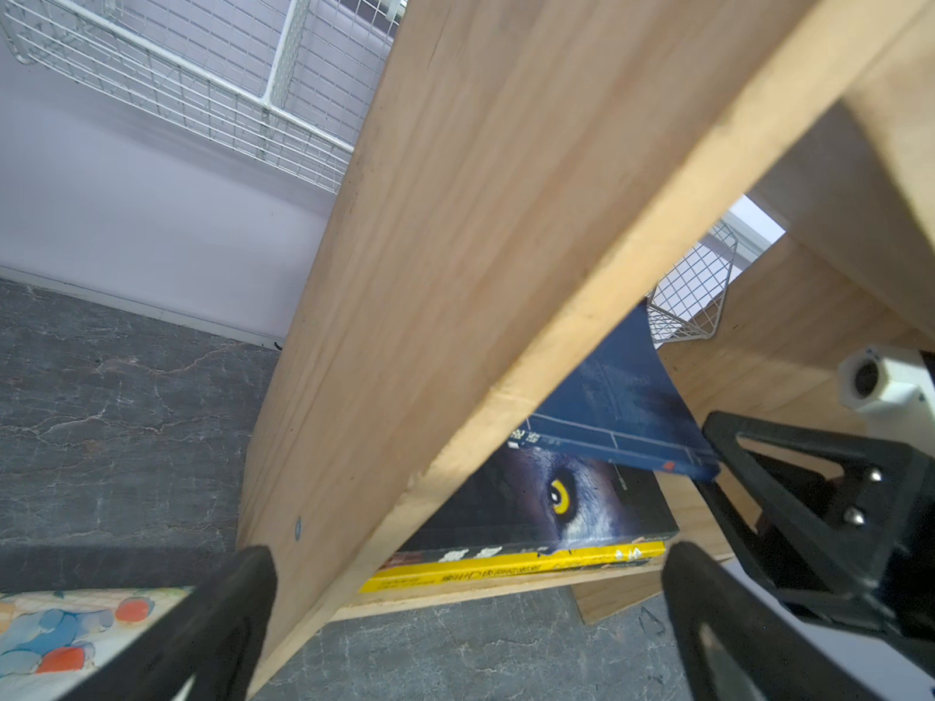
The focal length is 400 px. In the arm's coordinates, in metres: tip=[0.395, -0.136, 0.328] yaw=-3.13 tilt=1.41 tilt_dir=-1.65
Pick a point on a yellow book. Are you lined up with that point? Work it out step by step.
Yellow book: pixel (526, 563)
Going straight down, the gripper lands: below the picture
Gap right in the picture ≈ 0.079 m
Gap up in the picture ≈ 0.050 m
Picture right, in the arm's axes = (cos(yaw), sin(yaw)) = (cos(-3.13), sin(-3.13)) = (-1.000, -0.012)
Picture up, in the arm's axes = (-sin(yaw), cos(yaw)) = (0.012, -1.000)
Move = gap right × picture right + gap up × picture up = 0.079 × (-1.000, -0.012) + 0.050 × (0.012, -1.000) = (-0.078, -0.051) m
Goal = tip + move = (0.395, -0.136) + (-0.078, -0.051) = (0.317, -0.187) m
Distance to move = √((-0.078)² + (-0.051)²) = 0.093 m
Lined up (within 0.02 m)? 0.093 ≥ 0.02, so no
